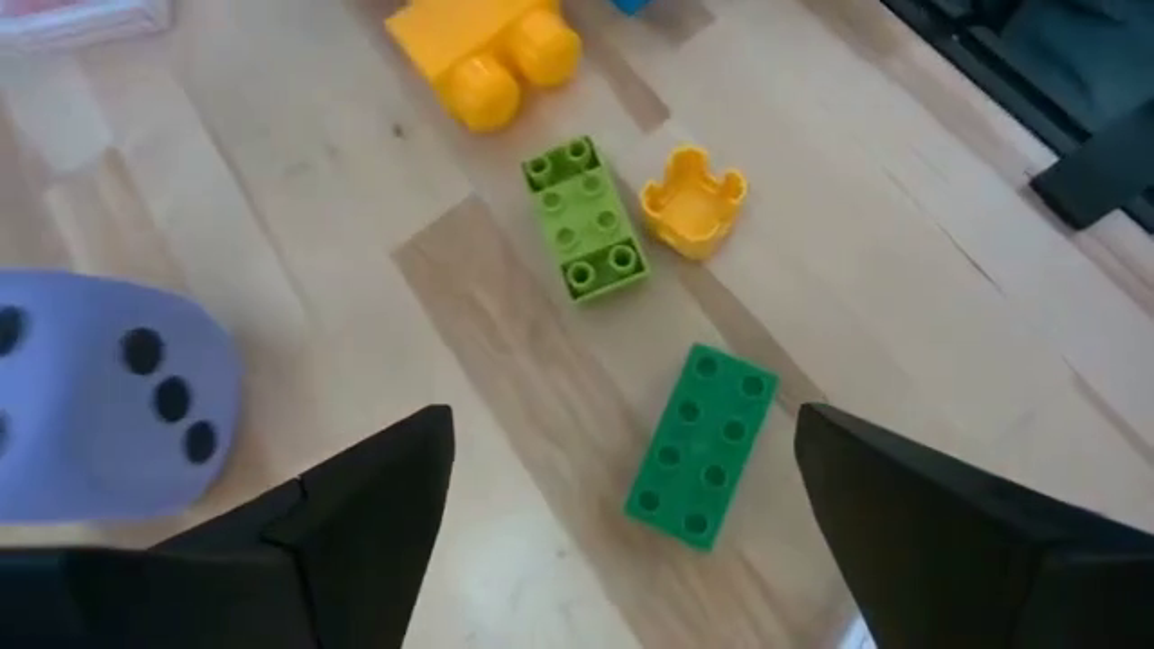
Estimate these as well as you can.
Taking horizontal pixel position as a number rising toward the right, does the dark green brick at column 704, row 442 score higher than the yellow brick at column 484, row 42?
yes
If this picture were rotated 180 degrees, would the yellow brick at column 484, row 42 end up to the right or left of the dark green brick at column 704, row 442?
right
